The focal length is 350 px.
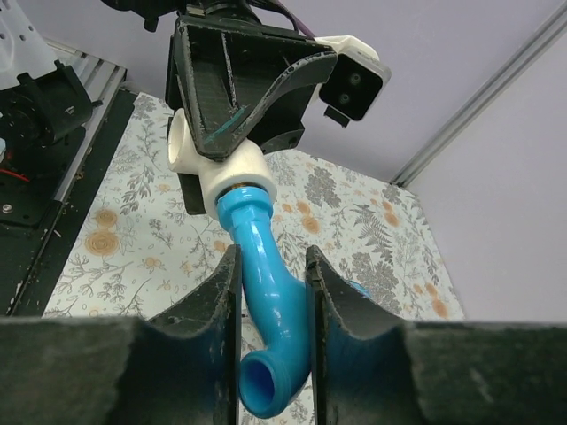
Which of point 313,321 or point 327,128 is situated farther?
point 327,128

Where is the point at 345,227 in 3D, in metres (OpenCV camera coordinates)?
(0.126, 0.029, 0.696)

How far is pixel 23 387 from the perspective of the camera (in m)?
0.03

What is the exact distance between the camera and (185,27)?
0.18 m

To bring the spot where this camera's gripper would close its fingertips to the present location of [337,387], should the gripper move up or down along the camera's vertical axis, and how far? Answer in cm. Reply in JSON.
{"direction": "down", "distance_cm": 2.0}

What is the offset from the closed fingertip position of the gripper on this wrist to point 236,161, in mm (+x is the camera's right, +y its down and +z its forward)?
(-19, -43, 17)

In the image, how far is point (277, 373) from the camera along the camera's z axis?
0.11m

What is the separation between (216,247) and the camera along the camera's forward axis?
0.53 metres

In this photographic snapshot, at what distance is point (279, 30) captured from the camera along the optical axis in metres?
0.22

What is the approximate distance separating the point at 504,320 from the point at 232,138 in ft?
2.20

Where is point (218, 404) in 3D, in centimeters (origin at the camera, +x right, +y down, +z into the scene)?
(-1.4, 4.2, 7.6)

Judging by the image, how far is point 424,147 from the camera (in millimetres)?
886

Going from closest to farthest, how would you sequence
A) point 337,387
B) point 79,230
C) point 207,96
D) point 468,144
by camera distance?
point 337,387 → point 207,96 → point 79,230 → point 468,144

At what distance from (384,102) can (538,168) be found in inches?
13.05

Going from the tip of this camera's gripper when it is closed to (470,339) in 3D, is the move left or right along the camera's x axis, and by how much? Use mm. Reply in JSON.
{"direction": "right", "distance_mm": 20}

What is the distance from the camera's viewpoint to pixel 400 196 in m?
0.88

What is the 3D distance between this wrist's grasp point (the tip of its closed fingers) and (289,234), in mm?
466

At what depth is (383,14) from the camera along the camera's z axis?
0.64 meters

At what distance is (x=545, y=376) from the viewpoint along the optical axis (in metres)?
0.03

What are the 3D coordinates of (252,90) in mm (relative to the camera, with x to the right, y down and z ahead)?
(-16, -69, 194)

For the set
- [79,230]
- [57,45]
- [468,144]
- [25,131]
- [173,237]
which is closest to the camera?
[25,131]

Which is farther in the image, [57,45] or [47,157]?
[57,45]

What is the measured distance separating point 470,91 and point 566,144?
0.24 metres

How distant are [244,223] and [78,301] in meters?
0.34

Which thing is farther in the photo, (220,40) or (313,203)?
(313,203)

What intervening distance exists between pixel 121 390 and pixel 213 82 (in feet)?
0.57

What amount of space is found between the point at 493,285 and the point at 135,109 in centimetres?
75.2
